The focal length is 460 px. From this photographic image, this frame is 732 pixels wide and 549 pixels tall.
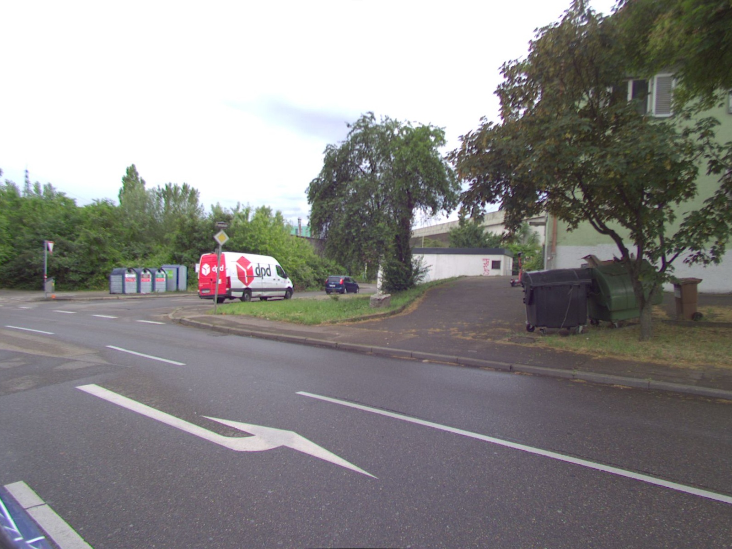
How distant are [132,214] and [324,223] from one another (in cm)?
3271

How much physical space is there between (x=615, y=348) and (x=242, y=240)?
117 feet

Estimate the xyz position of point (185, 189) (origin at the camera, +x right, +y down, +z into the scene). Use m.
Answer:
(-16.84, -7.67, 42.16)

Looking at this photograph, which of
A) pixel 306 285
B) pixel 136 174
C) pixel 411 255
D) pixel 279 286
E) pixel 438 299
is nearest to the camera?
pixel 438 299

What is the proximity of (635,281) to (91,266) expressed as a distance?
36946mm

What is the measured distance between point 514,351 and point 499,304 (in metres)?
5.65

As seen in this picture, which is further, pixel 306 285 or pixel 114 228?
pixel 306 285

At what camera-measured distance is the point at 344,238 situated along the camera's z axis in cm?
1643

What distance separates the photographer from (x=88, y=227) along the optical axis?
37226 mm

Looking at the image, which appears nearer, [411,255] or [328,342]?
[328,342]

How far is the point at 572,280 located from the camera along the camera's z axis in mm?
9796

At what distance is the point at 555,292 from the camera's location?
996 centimetres

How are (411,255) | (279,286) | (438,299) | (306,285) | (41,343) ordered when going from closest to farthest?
(41,343) < (438,299) < (411,255) < (279,286) < (306,285)

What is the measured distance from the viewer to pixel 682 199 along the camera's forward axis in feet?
32.4

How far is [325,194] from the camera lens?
18765 millimetres

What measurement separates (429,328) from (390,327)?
1.02m

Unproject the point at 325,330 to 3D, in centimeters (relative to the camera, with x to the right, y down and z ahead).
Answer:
(-109, 143, 1211)

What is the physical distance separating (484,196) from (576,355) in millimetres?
3299

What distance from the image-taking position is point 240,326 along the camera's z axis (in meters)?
13.1

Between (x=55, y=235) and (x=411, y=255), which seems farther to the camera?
(x=55, y=235)

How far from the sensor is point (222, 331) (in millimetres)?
12743

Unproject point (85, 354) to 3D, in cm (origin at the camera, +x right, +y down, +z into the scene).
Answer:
(-556, 153, 896)

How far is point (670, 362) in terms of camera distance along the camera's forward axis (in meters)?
7.67
